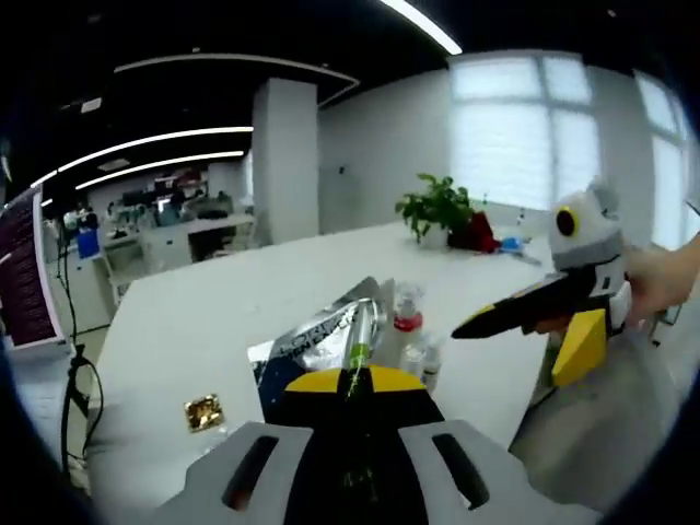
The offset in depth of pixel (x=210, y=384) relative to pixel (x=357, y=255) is -0.681 m.
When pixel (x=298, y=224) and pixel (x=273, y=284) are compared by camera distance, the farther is pixel (x=298, y=224).
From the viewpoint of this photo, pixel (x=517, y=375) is 0.297 m away.
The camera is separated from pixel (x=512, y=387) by 0.276 m.
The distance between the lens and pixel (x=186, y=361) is 0.341 m.
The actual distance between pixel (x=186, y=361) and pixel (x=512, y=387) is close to 0.600 m.
